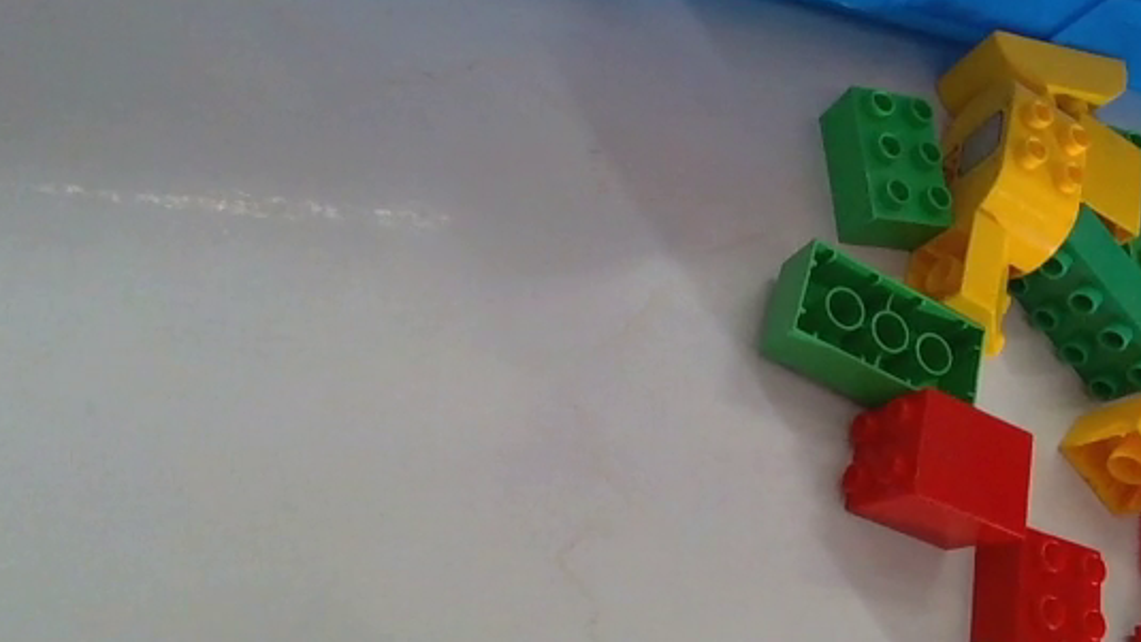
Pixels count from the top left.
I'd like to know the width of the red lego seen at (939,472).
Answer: 2 inches
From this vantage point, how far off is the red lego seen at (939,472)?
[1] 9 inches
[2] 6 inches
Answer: [1] 9 inches
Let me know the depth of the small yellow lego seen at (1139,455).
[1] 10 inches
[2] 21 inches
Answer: [1] 10 inches
